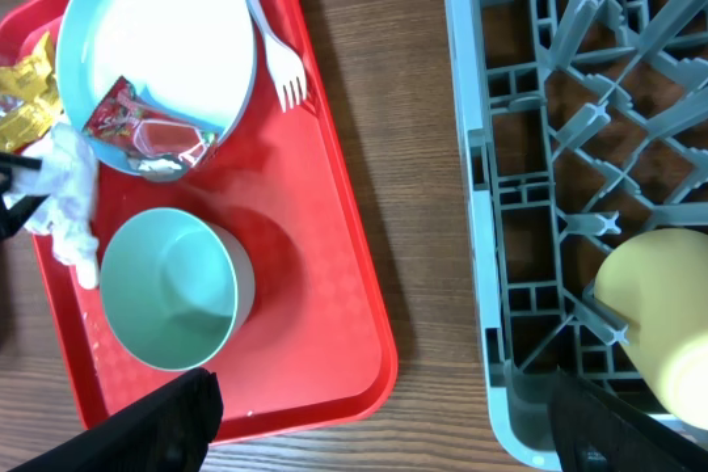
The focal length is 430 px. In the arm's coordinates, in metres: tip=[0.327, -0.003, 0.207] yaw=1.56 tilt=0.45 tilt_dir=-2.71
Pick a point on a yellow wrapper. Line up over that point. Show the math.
Yellow wrapper: at (25, 80)
Where the gripper would land: (445, 275)
Gap right in the picture: about -0.362 m
Gap up in the picture: about 0.159 m
Picture right, in the arm's axes = (cos(yaw), sin(yaw)) = (cos(1.56), sin(1.56)) = (0.011, 1.000)
Picture up, in the arm's axes = (-sin(yaw), cos(yaw)) = (-1.000, 0.011)
Move = gap right * picture right + gap up * picture up = -0.362 * (0.011, 1.000) + 0.159 * (-1.000, 0.011) = (-0.163, -0.360) m
New position = tip + move = (0.327, -0.003) + (-0.163, -0.360) = (0.164, -0.363) m
Length of the move = sqrt((-0.163)^2 + (-0.360)^2) = 0.395 m
Lined up before moving (within 0.02 m)? 0.395 >= 0.02, so no
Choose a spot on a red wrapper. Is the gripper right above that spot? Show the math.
Red wrapper: at (156, 138)
Where the gripper would land: (445, 275)
Gap right in the picture: about -0.208 m
Gap up in the picture: about 0.099 m
Picture right, in the arm's axes = (cos(yaw), sin(yaw)) = (cos(1.56), sin(1.56)) = (0.011, 1.000)
Picture up, in the arm's axes = (-sin(yaw), cos(yaw)) = (-1.000, 0.011)
Move = gap right * picture right + gap up * picture up = -0.208 * (0.011, 1.000) + 0.099 * (-1.000, 0.011) = (-0.101, -0.207) m
New position = tip + move = (0.327, -0.003) + (-0.101, -0.207) = (0.226, -0.210) m
Length of the move = sqrt((-0.101)^2 + (-0.207)^2) = 0.230 m
Lined up (within 0.02 m)? 0.230 >= 0.02, so no
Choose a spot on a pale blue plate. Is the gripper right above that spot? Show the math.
Pale blue plate: at (176, 45)
Where the gripper would land: (445, 275)
Gap right in the picture: about -0.220 m
Gap up in the picture: about 0.183 m
Picture right, in the arm's axes = (cos(yaw), sin(yaw)) = (cos(1.56), sin(1.56)) = (0.011, 1.000)
Picture up, in the arm's axes = (-sin(yaw), cos(yaw)) = (-1.000, 0.011)
Move = gap right * picture right + gap up * picture up = -0.220 * (0.011, 1.000) + 0.183 * (-1.000, 0.011) = (-0.185, -0.218) m
New position = tip + move = (0.327, -0.003) + (-0.185, -0.218) = (0.142, -0.221) m
Length of the move = sqrt((-0.185)^2 + (-0.218)^2) = 0.286 m
Lined up (within 0.02 m)? 0.286 >= 0.02, so no
